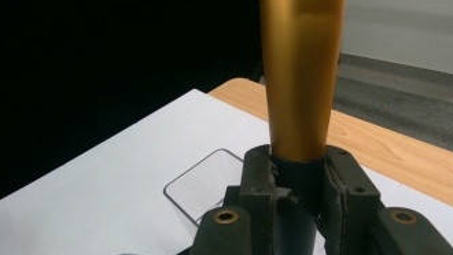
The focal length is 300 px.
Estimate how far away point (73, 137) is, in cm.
68.5
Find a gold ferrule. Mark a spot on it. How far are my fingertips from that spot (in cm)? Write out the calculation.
Where the fingertips would meet: at (290, 180), depth ≈ 11.2 cm
Gold ferrule: at (301, 15), depth ≈ 6.9 cm
Ahead = object depth − fingertip depth = 6.9 − 11.2 = -4.3 cm
Right of the fingertips ≈ -0.1 cm
Down from the fingertips ≈ -4.1 cm
Distance = √(ahead² + right² + down²) = √((-4.3)² + (-0.1)² + (-4.1)²) = 5.9 cm
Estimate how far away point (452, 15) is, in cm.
134.6
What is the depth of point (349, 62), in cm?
186.8
